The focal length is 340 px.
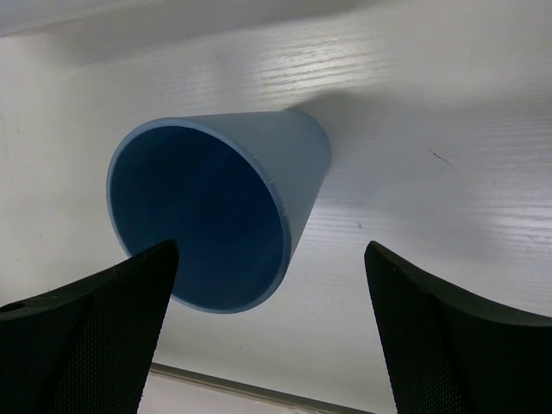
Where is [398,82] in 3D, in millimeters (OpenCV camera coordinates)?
(71, -75, 206)

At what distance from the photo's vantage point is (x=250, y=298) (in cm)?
14.4

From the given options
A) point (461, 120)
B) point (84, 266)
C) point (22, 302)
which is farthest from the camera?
point (84, 266)

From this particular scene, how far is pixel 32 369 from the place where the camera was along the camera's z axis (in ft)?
0.211

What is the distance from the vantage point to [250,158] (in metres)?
0.117

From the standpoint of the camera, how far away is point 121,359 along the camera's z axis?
0.098m

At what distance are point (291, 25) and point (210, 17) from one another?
0.060m

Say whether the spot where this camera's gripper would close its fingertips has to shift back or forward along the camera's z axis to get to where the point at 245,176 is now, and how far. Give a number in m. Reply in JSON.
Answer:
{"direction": "forward", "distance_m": 0.086}

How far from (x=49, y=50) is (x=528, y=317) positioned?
37.1 cm

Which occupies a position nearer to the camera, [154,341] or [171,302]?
[154,341]

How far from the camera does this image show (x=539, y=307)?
226 millimetres

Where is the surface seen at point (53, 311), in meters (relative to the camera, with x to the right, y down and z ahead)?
(-0.049, 0.023, 0.071)

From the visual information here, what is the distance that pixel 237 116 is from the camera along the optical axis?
15.5 cm

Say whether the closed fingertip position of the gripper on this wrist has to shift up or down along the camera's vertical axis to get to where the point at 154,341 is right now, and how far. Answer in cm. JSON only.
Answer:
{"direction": "down", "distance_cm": 3.1}

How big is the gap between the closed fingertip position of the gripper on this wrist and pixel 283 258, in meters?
0.021

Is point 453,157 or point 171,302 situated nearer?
point 453,157

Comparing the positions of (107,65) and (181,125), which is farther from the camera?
(107,65)

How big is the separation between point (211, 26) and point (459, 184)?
0.648ft

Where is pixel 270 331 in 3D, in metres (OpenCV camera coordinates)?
(-0.013, 0.122, 0.323)

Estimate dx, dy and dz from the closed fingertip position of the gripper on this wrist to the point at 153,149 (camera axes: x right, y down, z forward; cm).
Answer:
(-5.2, -4.3, 0.1)

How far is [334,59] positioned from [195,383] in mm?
370

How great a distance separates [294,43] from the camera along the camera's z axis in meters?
0.219

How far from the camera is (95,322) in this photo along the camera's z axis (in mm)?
85

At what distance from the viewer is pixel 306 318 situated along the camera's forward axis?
0.989 feet

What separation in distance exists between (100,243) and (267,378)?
0.751 ft

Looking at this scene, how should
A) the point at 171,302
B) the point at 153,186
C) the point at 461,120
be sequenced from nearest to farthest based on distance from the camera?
1. the point at 153,186
2. the point at 461,120
3. the point at 171,302

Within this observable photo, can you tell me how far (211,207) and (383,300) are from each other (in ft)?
0.379
